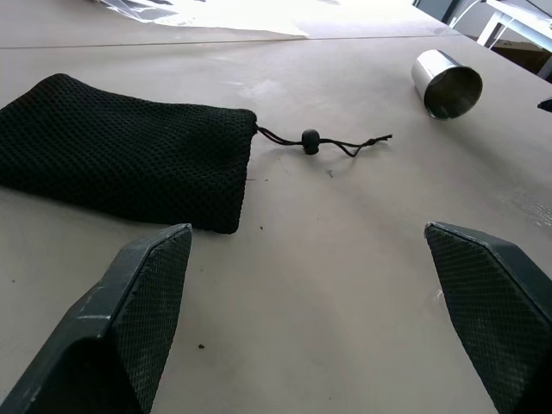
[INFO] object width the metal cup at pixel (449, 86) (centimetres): 7.6
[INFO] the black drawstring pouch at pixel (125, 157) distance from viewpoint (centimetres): 17.3
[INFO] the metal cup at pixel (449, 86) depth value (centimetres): 37.1
